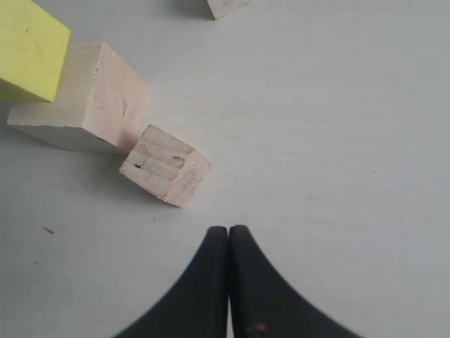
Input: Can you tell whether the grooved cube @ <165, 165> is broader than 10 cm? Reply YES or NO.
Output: NO
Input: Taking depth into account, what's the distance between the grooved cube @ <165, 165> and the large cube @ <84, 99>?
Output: 8.6 cm
